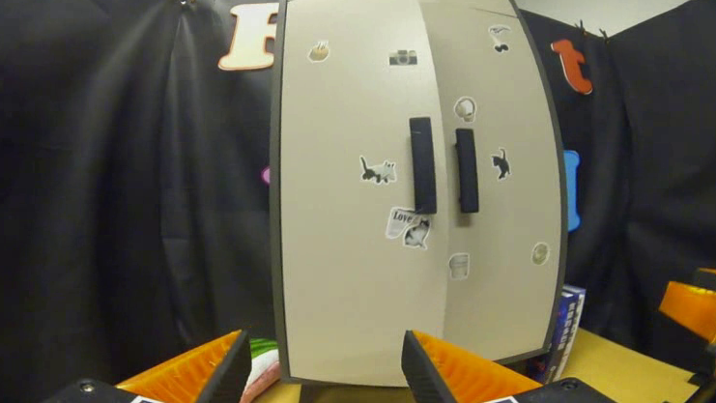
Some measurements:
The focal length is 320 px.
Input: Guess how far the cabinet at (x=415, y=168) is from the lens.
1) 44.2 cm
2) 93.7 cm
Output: 1
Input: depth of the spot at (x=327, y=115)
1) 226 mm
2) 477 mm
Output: 2
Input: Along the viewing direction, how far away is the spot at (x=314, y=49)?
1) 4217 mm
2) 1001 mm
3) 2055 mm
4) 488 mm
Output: 4
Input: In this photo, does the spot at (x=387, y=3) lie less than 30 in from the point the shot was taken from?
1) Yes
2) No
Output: 1
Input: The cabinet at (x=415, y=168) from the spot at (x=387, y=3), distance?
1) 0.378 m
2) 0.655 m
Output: 1
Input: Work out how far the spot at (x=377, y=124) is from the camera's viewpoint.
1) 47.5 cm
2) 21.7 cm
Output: 1
